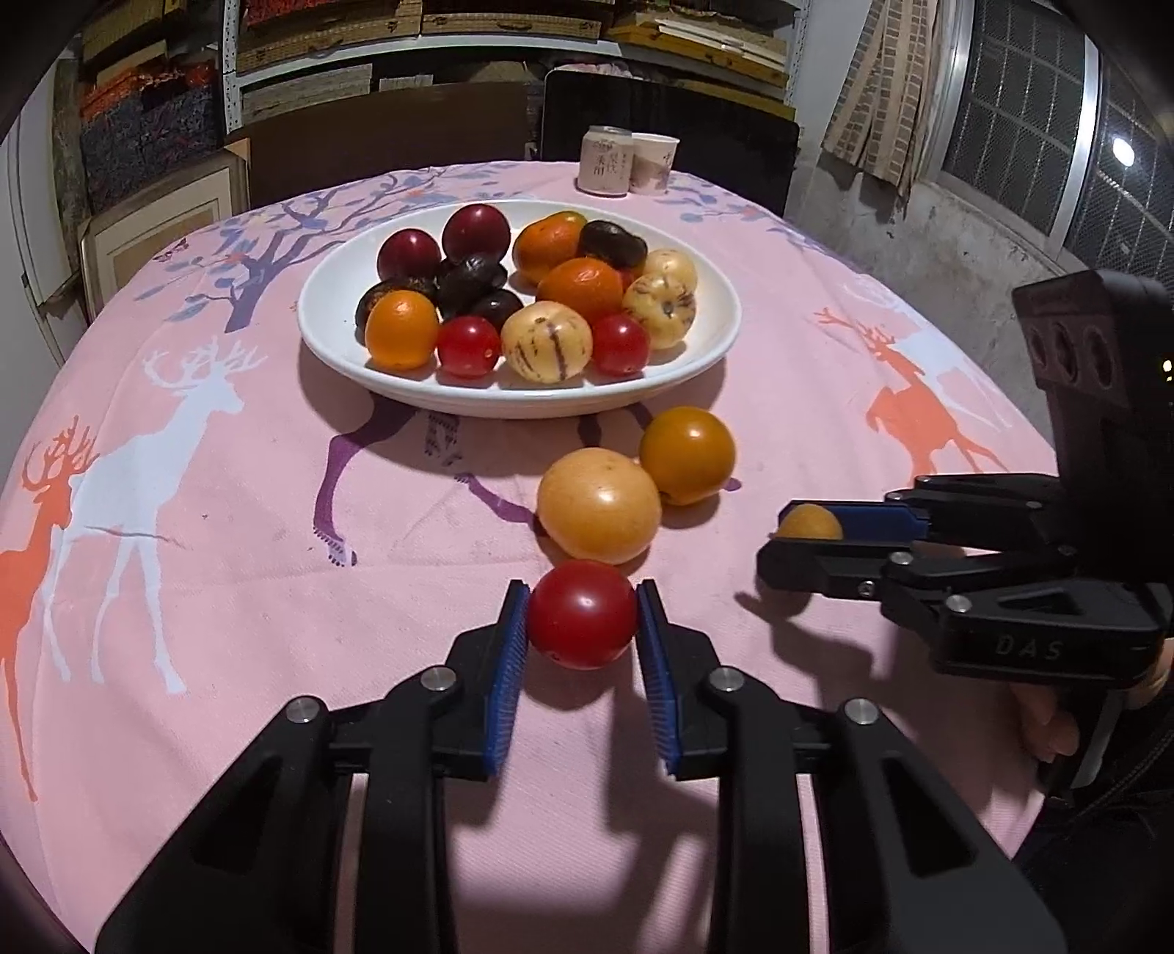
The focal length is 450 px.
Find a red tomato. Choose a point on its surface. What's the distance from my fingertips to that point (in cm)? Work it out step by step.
Where the fingertips would meet: pixel (579, 601), depth ≈ 13.1 cm
Red tomato: pixel (581, 613), depth ≈ 10.6 cm
Ahead = object depth - fingertip depth = 10.6 - 13.1 = -2.5 cm
Right of the fingertips ≈ 0.0 cm
Down from the fingertips ≈ -0.3 cm
Distance = √(ahead² + right² + down²) = √((-2.5)² + 0.0² + (-0.3)²) = 2.5 cm
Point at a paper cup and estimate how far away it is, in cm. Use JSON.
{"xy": [652, 163], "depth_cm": 46.7}
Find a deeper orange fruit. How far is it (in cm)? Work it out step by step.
Position in the image: (687, 455)
Edge pixels: (663, 411), (713, 495)
Apparent size = √((713 - 663)² + (495 - 411)²) = 98 px
Physical size ≈ 3.7 cm
Depth = focal length · physical size / apparent size = 450 · 3.7 / 98 = 17.0 cm
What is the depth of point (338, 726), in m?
0.07
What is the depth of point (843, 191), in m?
1.20
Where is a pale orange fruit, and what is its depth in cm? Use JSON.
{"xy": [598, 505], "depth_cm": 14.3}
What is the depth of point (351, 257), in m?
0.24
